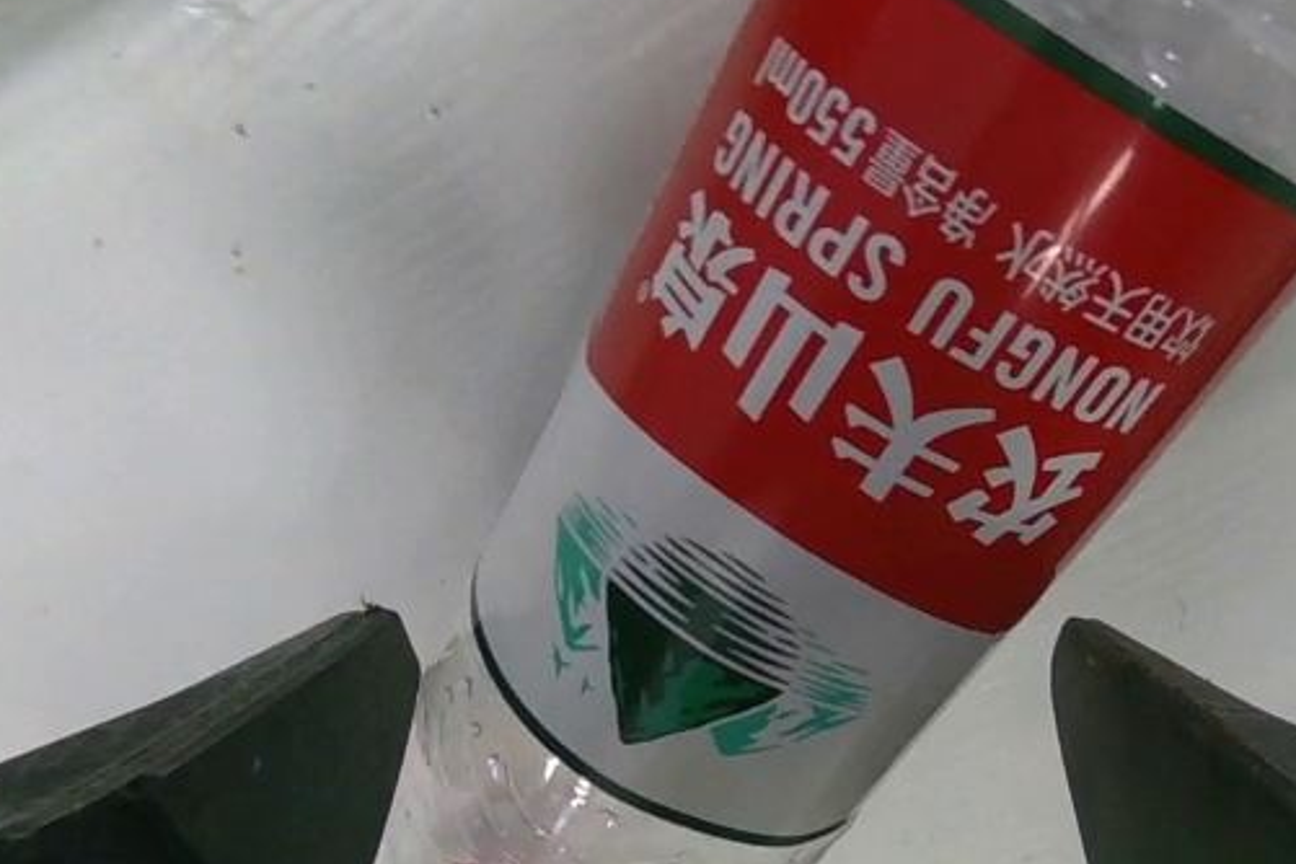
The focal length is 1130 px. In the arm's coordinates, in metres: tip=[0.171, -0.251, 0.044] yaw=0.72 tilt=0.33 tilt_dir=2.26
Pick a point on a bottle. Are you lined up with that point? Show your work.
Bottle: pixel (1080, 81)
Spot straight below the gripper: (727, 633)
Gap right in the image ≈ 0.029 m
Gap up in the image ≈ 0.076 m
Image right, in the arm's axes = (cos(yaw), sin(yaw)) = (cos(0.72), sin(0.72)) = (0.752, 0.659)
Image up, in the arm's axes = (-sin(yaw), cos(yaw)) = (-0.659, 0.752)
Move = gap right × image right + gap up × image up = 0.029 × (0.752, 0.659) + 0.076 × (-0.659, 0.752) = (-0.028, 0.076) m
Goal = tip + move = (0.171, -0.251) + (-0.028, 0.076) = (0.143, -0.175) m
Length of the move = √((-0.028)² + 0.076²) = 0.081 m
Lined up (within 0.02 m)? 0.081 ≥ 0.02, so no
